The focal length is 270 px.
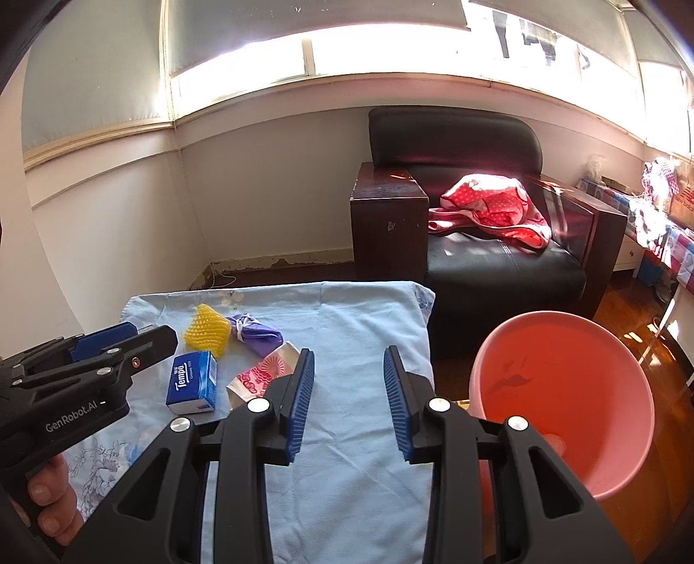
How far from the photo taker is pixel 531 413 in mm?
294

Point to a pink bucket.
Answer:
(608,391)

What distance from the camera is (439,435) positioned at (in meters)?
0.067

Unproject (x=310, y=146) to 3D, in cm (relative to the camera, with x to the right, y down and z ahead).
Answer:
(-17.6, -64.5, 112.0)

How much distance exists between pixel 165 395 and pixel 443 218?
2.795 feet

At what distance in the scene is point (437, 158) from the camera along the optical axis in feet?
3.113

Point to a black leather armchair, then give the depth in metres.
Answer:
(478, 243), 0.728 metres

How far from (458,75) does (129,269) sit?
163.8 cm

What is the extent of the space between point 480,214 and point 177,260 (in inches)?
54.44

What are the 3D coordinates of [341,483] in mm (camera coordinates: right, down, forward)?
(-5, 155, 168)

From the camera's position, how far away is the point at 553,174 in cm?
110.8

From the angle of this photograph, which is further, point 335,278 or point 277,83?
point 335,278

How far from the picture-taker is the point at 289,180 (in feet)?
3.996

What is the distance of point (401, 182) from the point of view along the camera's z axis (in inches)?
27.91

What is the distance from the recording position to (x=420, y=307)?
36.4 centimetres

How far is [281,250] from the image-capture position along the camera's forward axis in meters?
1.464

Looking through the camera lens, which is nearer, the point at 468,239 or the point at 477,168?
the point at 468,239

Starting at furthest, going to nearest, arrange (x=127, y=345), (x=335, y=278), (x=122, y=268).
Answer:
1. (x=335, y=278)
2. (x=122, y=268)
3. (x=127, y=345)

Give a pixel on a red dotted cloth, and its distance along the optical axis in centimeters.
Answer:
(489, 208), 79.2 centimeters

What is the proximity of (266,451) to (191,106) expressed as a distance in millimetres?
1605
